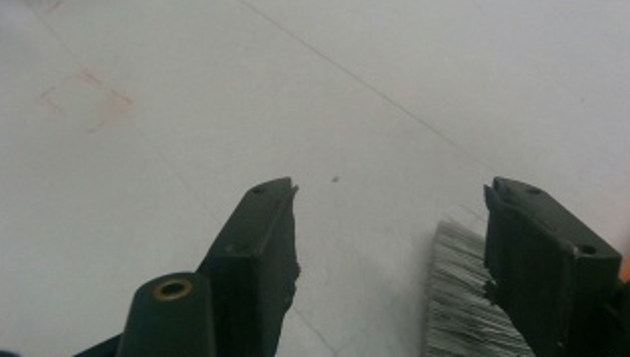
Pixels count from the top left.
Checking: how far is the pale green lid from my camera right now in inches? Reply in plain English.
There isn't a pale green lid in this view.
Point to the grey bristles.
column 470, row 347
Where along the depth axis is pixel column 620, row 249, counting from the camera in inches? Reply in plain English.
Its depth is about 6 inches.
